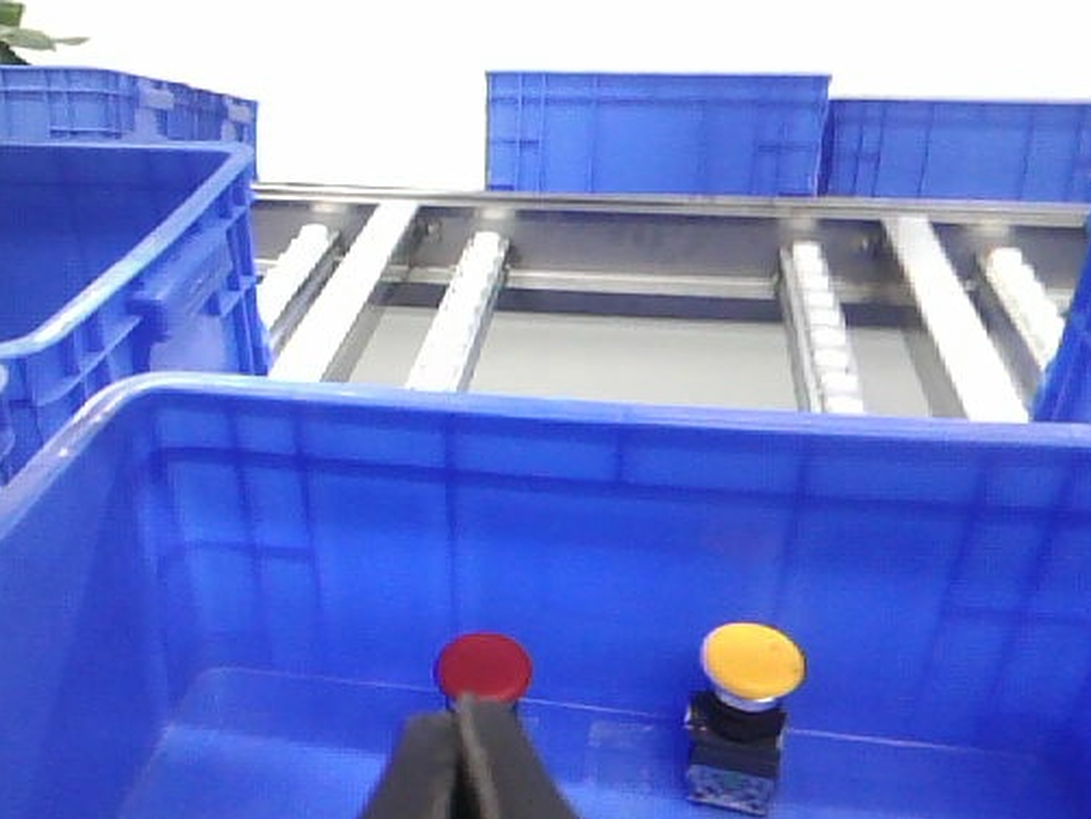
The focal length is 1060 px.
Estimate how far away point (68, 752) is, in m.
0.399
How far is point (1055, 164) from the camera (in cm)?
128.9
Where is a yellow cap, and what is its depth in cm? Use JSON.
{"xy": [753, 661], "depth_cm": 40.2}
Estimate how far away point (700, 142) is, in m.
1.170
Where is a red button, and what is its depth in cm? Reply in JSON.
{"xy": [485, 668], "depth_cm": 40.8}
